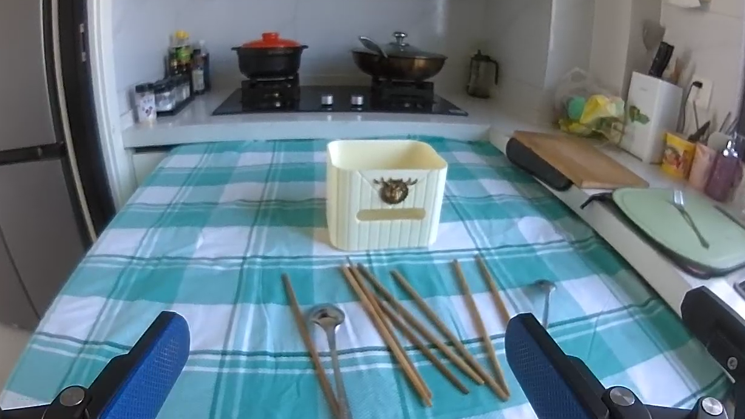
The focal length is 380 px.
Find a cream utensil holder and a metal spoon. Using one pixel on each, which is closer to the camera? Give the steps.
Cream utensil holder: pixel (384, 188), depth ~ 49.2 cm
Metal spoon: pixel (326, 317), depth ~ 40.8 cm
Compare the depths: 40.8 < 49.2
Closer to the camera: metal spoon
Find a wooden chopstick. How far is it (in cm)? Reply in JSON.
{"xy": [387, 336], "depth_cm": 38.3}
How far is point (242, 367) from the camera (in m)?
0.342
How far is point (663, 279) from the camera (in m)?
0.398
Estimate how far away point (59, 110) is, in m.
0.767
